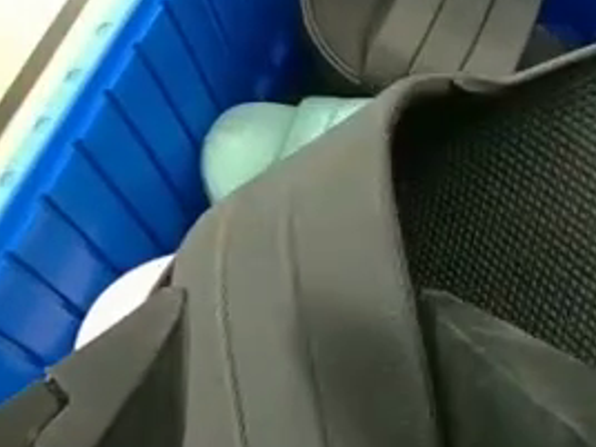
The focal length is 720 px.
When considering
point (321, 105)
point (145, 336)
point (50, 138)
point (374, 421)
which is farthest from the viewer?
point (321, 105)

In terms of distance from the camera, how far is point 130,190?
0.38m

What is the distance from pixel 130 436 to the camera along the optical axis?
0.237 ft

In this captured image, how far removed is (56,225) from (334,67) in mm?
191

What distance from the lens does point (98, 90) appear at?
1.141 ft

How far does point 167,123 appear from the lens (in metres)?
0.40

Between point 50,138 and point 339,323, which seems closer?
point 339,323

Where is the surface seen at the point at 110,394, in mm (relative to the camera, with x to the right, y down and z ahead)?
(-19, 17, 71)

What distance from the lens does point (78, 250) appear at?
0.35 meters

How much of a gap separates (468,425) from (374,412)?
0.02 meters

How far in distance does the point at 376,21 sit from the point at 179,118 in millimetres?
131

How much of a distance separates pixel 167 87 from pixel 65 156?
0.263ft

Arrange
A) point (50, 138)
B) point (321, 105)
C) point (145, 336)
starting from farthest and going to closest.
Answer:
1. point (321, 105)
2. point (50, 138)
3. point (145, 336)

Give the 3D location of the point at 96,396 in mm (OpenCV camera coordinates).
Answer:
(-20, 17, 70)

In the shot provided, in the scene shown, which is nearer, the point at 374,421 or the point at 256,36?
the point at 374,421

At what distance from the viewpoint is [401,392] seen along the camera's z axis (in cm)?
10.4

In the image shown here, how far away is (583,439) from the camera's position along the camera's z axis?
0.07 metres

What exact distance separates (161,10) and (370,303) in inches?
11.95

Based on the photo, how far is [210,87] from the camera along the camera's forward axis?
1.397 ft

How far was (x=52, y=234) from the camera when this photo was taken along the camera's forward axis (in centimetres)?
33.4

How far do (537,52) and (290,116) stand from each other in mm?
143

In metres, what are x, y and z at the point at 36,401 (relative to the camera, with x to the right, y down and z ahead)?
(-0.025, 0.017, 0.069)

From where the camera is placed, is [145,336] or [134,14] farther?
[134,14]
